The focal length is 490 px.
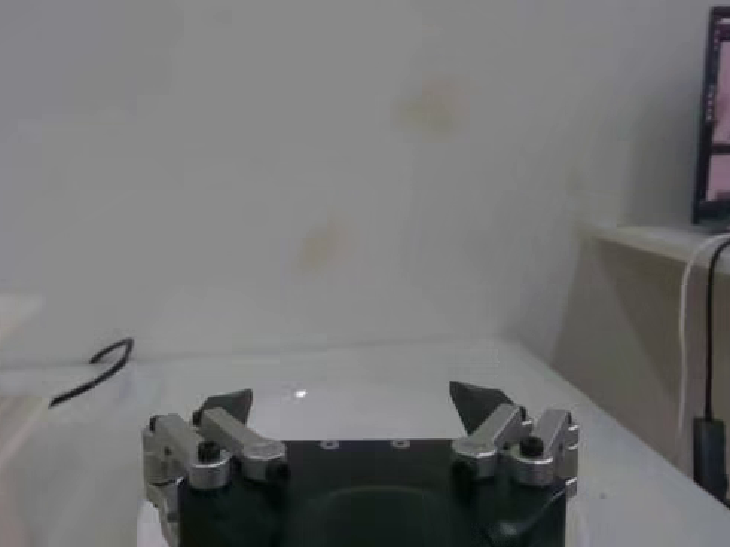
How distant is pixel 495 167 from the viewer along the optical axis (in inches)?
27.08

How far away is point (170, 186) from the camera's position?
604 mm

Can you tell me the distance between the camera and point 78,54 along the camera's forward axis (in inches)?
21.60

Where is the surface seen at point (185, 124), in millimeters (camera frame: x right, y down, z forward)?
(-222, -184, 590)

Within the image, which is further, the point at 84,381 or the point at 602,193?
the point at 602,193

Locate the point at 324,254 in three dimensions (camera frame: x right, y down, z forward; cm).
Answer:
(-5.6, -2.5, 66.5)

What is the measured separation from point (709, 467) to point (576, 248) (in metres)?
0.33

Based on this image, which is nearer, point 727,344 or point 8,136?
point 8,136

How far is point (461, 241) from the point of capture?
70.2 cm

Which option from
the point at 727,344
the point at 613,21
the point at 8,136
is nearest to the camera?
the point at 8,136

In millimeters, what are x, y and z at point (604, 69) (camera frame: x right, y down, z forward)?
(324, -277, 688)

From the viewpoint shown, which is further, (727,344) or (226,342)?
(727,344)

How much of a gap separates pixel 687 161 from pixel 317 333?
598mm

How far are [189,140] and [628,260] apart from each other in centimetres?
65.4

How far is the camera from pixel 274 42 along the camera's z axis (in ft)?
1.94

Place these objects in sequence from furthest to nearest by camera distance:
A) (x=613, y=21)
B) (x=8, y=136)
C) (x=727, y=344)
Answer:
(x=727, y=344) > (x=613, y=21) > (x=8, y=136)

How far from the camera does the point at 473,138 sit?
2.203ft

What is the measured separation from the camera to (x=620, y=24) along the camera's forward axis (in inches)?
26.73

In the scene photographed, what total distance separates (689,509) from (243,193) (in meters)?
0.55

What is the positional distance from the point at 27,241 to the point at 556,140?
71.3cm

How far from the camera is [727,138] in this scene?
652mm

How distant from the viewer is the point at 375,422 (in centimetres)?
48.4

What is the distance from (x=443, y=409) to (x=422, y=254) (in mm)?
246
